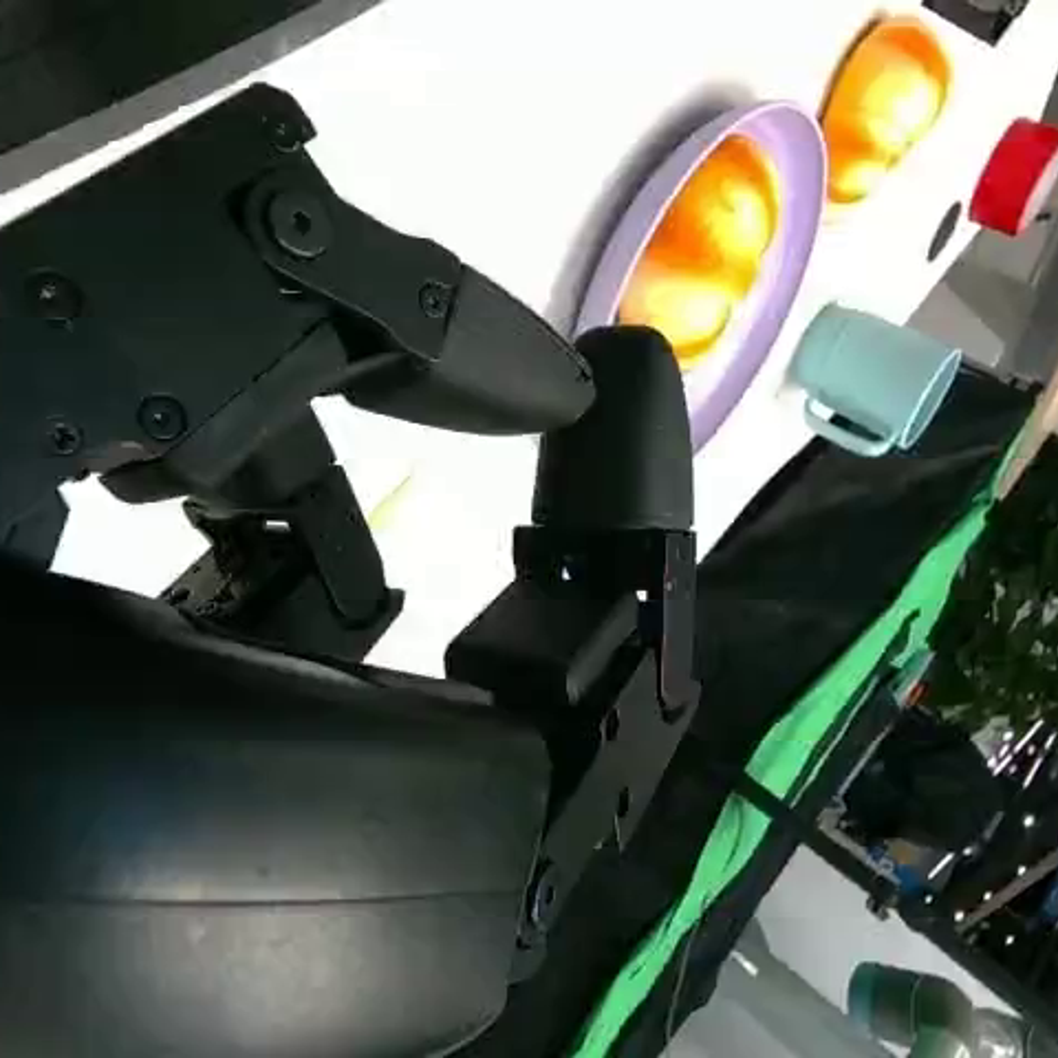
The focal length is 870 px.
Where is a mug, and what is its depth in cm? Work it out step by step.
Pixel: (867, 369)
Edge pixels: (838, 445), (894, 325)
Size in pixels = sqrt((894 - 838)^2 + (445 - 325)^2) = 132 px
True size: about 9.1 cm
Distance from the camera = focal length * true size / size in pixels = 870 * 9.1 / 132 = 60.0 cm
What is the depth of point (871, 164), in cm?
45.2
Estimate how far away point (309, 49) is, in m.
0.206
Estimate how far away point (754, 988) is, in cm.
157.6
